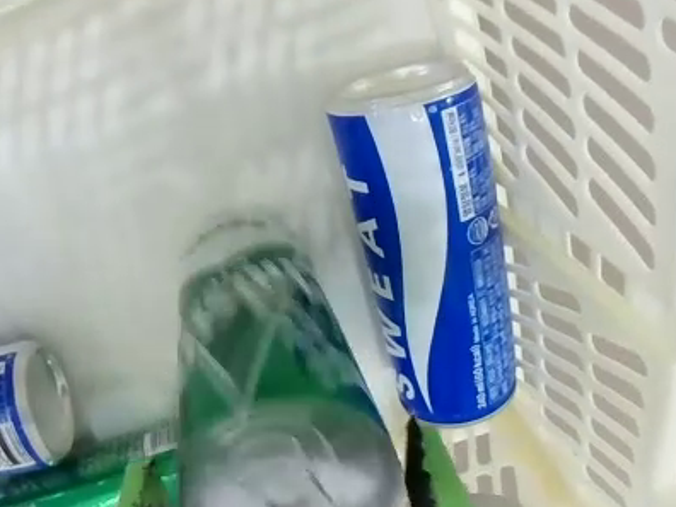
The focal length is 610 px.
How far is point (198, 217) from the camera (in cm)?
23.4
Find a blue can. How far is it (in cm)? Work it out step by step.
Position in the image: (427, 243)
Opposite edges: (366, 263), (500, 229)
Apparent size = √((500 − 366)² + (263 − 229)²) = 138 px
Actual size ≈ 5.0 cm
Distance = focal length × actual size / apparent size = 610 × 5.0 / 138 = 22.1 cm
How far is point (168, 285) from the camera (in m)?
0.247
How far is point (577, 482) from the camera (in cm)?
21.4
